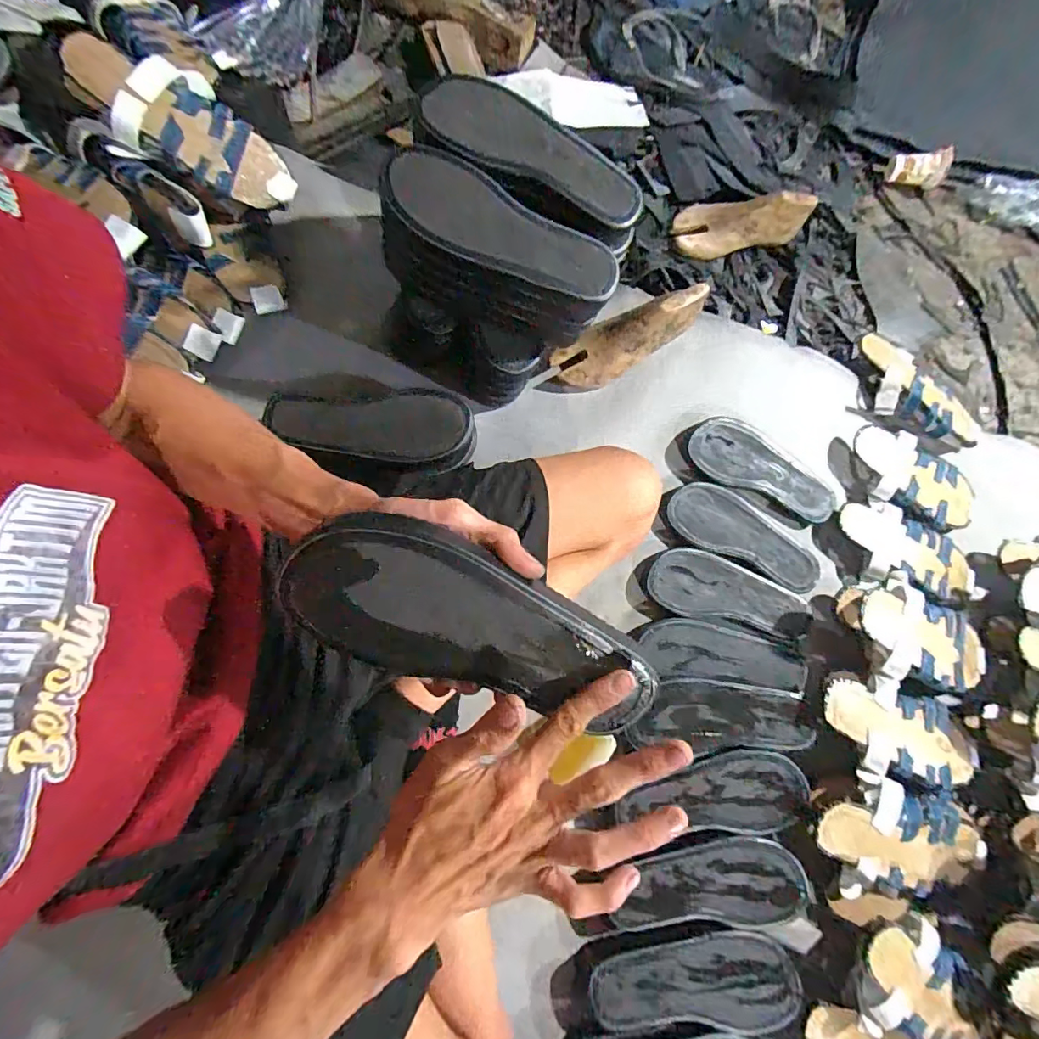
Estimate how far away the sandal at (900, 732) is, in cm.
62.9
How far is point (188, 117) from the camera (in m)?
0.551
